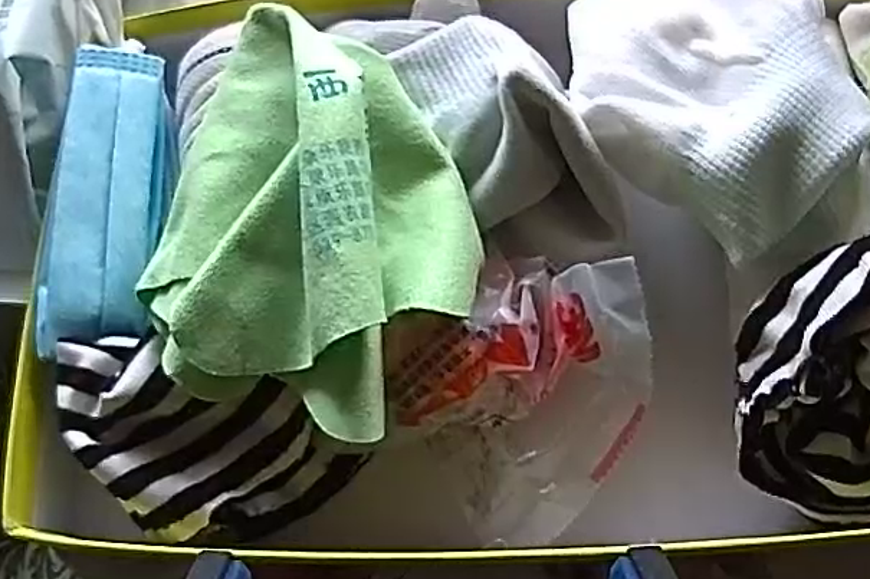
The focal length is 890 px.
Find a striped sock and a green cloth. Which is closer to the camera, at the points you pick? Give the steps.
Striped sock: pixel (197, 446), depth ~ 19.8 cm
Green cloth: pixel (312, 216), depth ~ 17.2 cm
Depths: 17.2 < 19.8
Closer to the camera: green cloth
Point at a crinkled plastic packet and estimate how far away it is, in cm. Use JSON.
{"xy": [542, 374], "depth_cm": 19.2}
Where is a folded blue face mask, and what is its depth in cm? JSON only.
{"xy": [104, 187], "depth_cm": 21.3}
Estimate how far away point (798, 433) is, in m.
0.184
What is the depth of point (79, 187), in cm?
21.1
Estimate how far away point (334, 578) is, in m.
0.214
